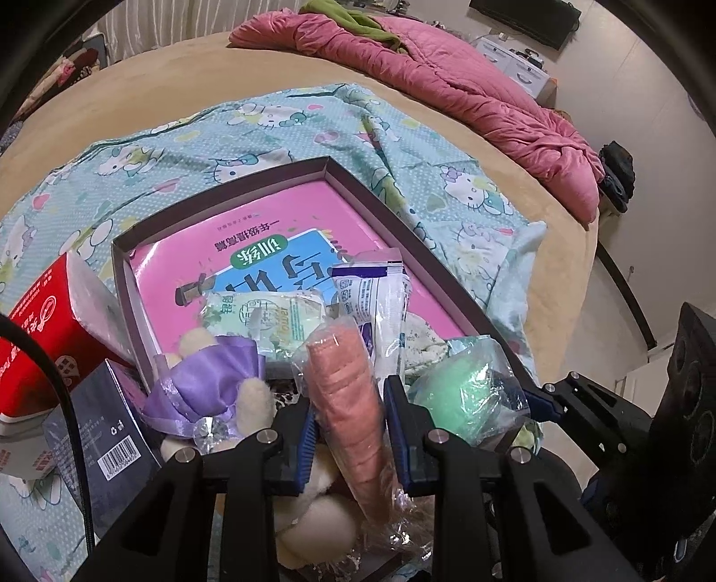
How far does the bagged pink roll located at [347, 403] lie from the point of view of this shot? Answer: Approximately 8.8 cm.
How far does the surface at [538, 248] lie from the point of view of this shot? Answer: Approximately 32.8 cm.
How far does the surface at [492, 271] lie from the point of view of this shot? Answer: Approximately 26.6 cm.
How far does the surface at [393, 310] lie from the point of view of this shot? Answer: Approximately 15.2 cm.
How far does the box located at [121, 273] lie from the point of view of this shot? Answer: Approximately 14.9 cm.
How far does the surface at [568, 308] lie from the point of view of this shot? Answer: Approximately 30.0 cm.
